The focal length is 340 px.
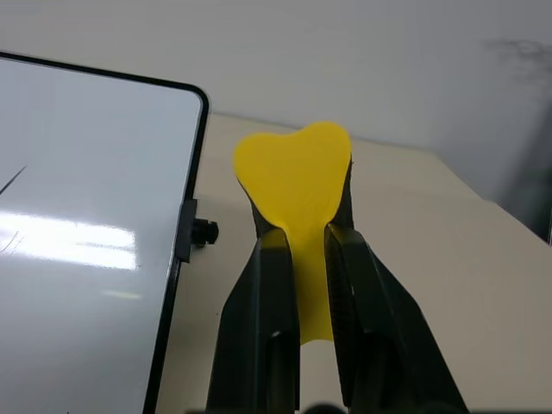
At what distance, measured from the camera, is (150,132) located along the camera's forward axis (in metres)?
0.190

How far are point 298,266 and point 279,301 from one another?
35 mm

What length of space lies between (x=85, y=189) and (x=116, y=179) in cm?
1.6

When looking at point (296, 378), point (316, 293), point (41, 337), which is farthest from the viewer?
point (41, 337)

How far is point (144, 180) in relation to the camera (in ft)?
0.597

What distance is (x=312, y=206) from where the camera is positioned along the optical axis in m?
0.103

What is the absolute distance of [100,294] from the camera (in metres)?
0.162

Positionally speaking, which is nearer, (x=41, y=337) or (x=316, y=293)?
(x=316, y=293)

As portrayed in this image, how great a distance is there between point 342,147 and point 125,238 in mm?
122

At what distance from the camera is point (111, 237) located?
171mm

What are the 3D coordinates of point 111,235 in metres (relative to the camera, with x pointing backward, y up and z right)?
(-0.171, -0.015, -0.081)

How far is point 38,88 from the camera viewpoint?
0.611ft

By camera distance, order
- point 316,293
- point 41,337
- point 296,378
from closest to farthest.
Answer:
point 296,378
point 316,293
point 41,337

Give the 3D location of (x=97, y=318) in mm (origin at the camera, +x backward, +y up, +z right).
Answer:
(-159, -53, -82)

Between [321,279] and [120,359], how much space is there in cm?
11.2

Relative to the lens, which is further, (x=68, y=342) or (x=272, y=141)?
(x=68, y=342)

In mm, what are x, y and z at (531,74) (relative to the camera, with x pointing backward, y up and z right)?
(-607, 239, 470)

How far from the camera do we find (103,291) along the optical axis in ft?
0.535

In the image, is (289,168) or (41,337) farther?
(41,337)

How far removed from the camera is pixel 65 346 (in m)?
0.154

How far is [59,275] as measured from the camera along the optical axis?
0.162 meters

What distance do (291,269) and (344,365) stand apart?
23 mm

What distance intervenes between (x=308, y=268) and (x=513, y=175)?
0.869 meters
